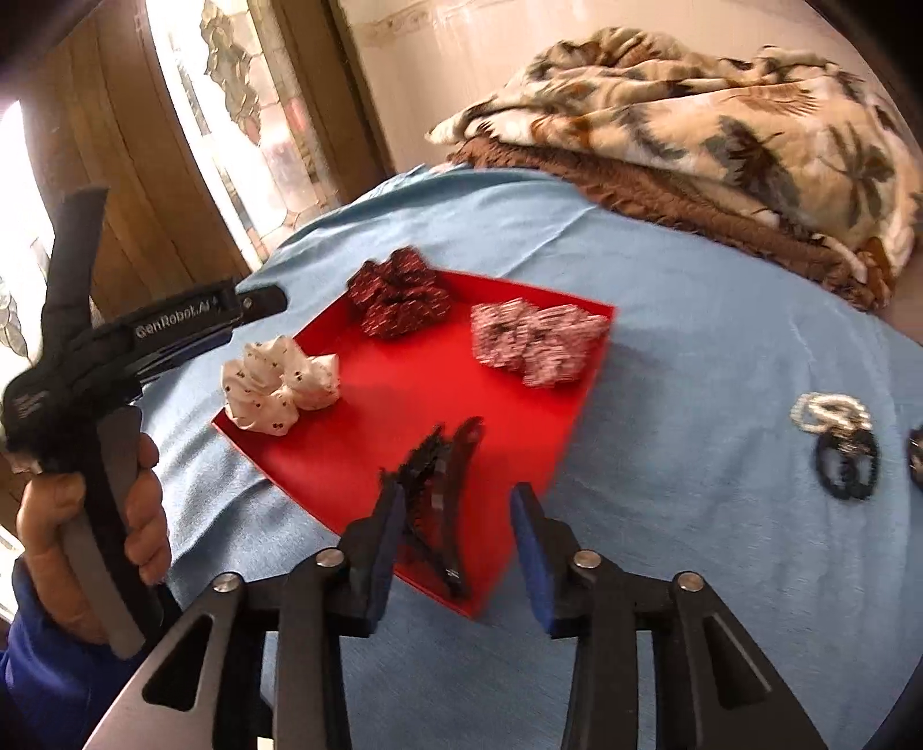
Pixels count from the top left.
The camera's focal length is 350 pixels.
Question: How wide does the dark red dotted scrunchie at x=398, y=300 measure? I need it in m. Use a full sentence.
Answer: The width of the dark red dotted scrunchie at x=398, y=300 is 0.083 metres.

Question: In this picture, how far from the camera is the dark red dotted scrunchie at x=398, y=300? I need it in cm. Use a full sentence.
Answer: The dark red dotted scrunchie at x=398, y=300 is at a depth of 30.5 centimetres.

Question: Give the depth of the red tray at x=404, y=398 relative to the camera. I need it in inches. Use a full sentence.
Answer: The camera is separated from the red tray at x=404, y=398 by 10.2 inches.

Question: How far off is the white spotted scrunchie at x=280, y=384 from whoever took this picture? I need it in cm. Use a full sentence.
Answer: The white spotted scrunchie at x=280, y=384 is at a depth of 24.0 centimetres.

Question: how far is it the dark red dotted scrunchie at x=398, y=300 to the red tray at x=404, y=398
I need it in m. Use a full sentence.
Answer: As the crow flies, the dark red dotted scrunchie at x=398, y=300 to the red tray at x=404, y=398 is 0.100 metres.

